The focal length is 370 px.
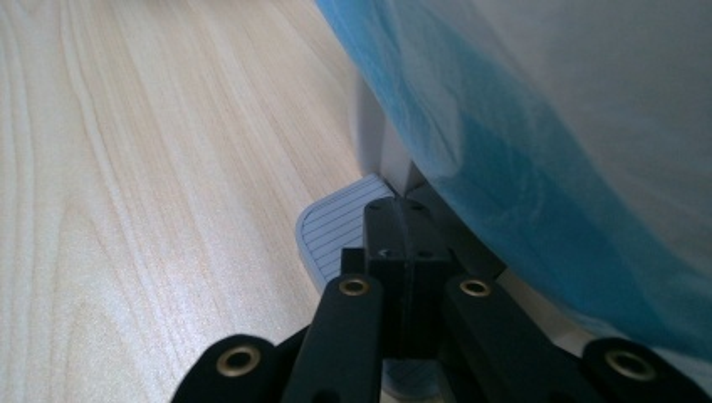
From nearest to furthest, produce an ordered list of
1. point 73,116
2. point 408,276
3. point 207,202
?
1. point 408,276
2. point 207,202
3. point 73,116

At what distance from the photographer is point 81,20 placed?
193 mm

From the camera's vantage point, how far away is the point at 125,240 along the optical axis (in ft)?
0.403

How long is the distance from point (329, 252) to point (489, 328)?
0.059 metres

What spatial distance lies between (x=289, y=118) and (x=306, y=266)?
0.073m

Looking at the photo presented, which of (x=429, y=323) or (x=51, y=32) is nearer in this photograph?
(x=429, y=323)

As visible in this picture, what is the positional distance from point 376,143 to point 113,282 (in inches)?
3.68

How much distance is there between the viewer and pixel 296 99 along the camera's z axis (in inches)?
6.55

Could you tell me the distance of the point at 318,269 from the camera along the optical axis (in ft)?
0.346

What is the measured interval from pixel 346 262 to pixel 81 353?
8.4 cm

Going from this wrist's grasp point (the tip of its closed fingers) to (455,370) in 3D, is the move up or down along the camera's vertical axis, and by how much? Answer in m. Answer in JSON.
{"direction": "down", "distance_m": 0.025}

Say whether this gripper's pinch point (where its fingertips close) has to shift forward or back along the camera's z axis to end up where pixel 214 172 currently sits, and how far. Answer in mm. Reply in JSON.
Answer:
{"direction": "forward", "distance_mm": 29}

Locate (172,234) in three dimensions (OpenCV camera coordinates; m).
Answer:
(-0.063, 0.011, 0.125)

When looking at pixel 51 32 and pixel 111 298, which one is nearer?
pixel 111 298

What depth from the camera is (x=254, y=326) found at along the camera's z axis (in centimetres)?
10.9

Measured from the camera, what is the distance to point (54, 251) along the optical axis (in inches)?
4.71

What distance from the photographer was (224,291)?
0.115 m

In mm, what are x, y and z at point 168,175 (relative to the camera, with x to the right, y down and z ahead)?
(-72, -10, 139)

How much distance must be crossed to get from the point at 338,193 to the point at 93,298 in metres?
0.083

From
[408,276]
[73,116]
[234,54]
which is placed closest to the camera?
[408,276]

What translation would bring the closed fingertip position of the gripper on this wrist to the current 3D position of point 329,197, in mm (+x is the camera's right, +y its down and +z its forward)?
(-18, -8, 12)

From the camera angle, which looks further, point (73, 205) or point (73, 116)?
point (73, 116)

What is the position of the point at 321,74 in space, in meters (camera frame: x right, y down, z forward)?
(-0.017, -0.062, 0.177)

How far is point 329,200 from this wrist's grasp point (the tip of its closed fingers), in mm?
22

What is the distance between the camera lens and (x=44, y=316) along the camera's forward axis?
0.354ft

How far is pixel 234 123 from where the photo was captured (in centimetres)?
15.6

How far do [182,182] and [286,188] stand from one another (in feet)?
0.130
